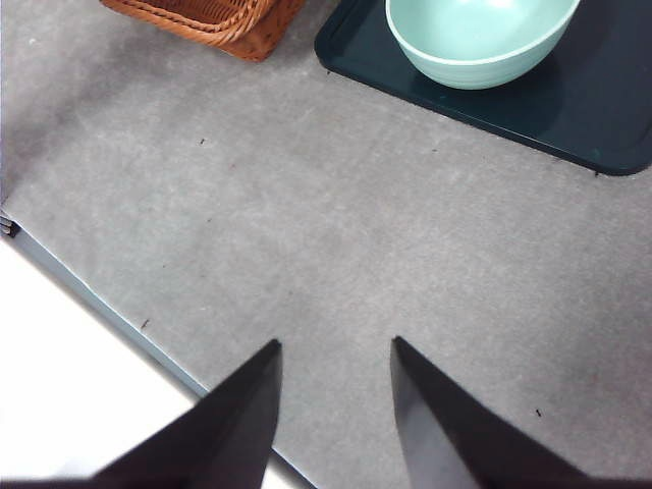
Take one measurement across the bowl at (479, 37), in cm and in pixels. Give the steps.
Actual size ≈ 9.3 cm
Edge pixels: (398, 44), (555, 44)
Size in the image = 555 - 398 = 157 px
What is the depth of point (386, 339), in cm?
29.1
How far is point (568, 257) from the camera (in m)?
0.276
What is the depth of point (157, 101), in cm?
42.9
